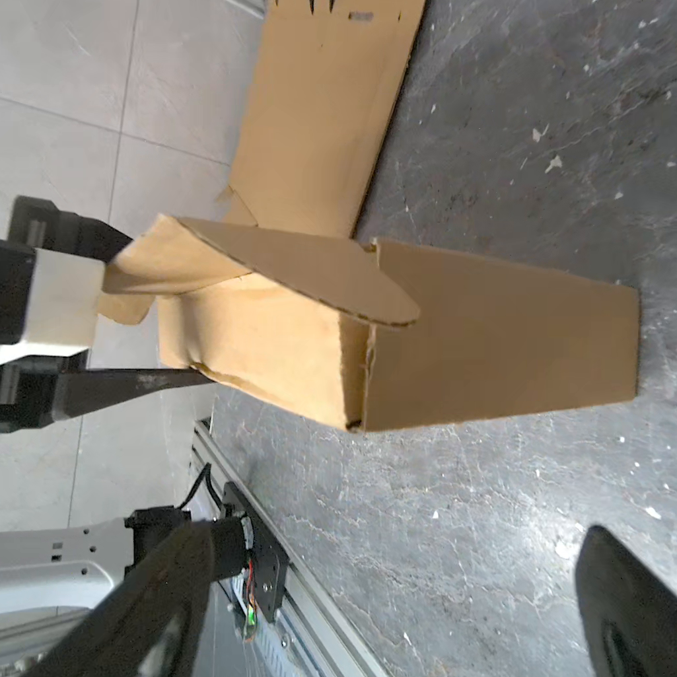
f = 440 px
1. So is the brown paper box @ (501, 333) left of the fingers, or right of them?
Right.
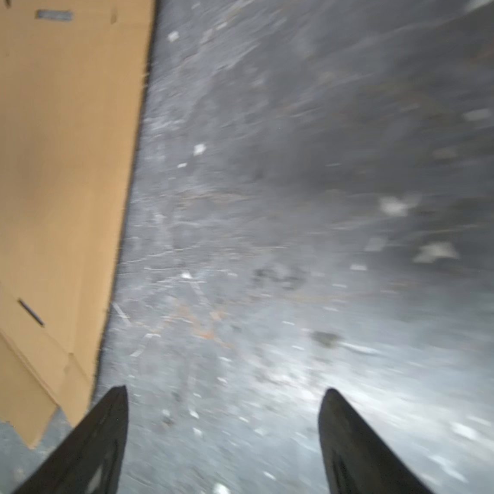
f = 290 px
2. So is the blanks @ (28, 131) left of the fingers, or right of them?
Left.
